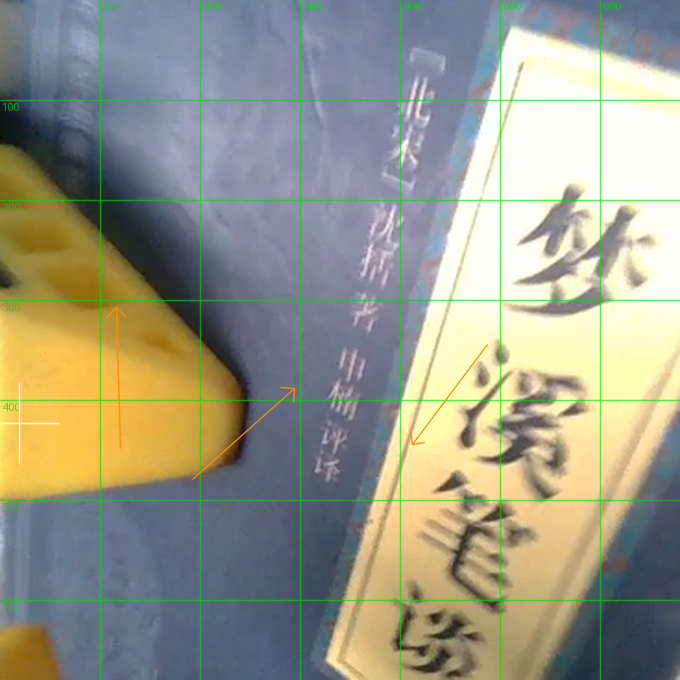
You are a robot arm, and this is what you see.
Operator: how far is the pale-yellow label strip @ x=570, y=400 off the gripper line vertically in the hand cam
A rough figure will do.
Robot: From the hand camera's perspective, the pale-yellow label strip @ x=570, y=400 is offset from the gripper centerline by 4 cm up.
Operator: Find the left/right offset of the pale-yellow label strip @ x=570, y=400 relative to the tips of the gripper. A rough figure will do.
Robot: To be in line with the pale-yellow label strip @ x=570, y=400, the fingertips should slide 2 cm right.
